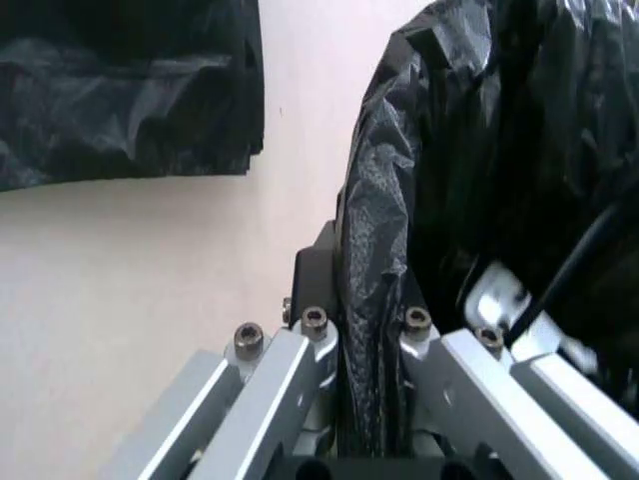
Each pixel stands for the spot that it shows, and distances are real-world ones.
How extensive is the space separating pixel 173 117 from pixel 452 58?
298mm

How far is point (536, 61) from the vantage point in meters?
0.143

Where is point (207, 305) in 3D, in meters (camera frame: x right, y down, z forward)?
(-0.159, 0.063, 0.459)

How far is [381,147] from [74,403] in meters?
0.440

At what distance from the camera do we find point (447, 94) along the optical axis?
12.5cm

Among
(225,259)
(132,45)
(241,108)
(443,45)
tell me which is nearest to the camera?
(443,45)

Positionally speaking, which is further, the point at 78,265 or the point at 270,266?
the point at 270,266

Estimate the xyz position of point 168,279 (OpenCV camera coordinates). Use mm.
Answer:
(-196, 32, 418)

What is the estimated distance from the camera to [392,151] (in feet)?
0.360

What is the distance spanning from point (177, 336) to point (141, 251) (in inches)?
4.00

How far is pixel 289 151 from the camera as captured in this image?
19.24 inches

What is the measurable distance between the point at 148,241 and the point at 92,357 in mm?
120

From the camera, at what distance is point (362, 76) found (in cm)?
54.3

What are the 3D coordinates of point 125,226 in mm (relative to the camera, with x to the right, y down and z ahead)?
(-227, -18, 376)

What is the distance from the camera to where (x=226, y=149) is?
0.368 metres

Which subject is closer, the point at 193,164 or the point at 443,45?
the point at 443,45

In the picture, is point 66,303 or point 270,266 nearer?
point 66,303

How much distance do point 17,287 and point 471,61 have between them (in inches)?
16.82

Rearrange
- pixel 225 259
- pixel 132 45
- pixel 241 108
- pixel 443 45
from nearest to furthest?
1. pixel 443 45
2. pixel 132 45
3. pixel 241 108
4. pixel 225 259

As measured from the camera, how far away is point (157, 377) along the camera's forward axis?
0.432m

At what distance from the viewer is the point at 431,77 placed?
0.403ft

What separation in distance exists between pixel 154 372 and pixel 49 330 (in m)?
0.123

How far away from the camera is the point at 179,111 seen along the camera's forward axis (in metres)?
0.337
